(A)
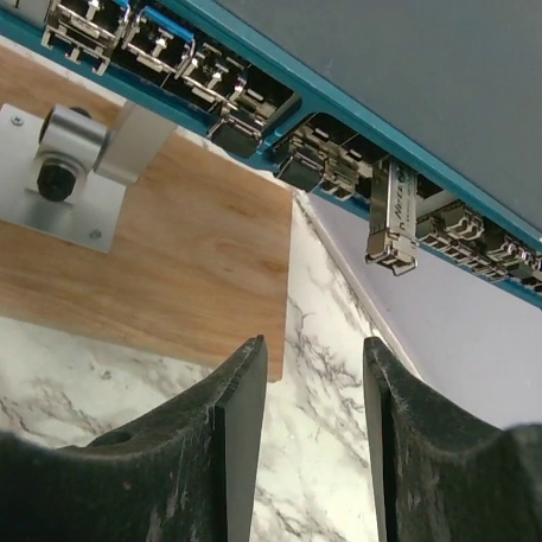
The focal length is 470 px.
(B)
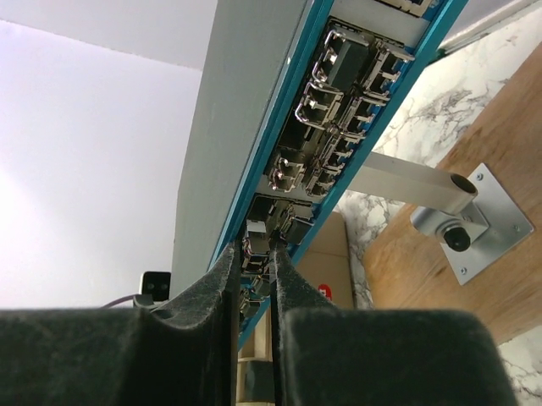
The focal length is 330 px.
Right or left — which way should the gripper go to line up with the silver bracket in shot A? Left.
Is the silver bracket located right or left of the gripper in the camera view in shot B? Right.
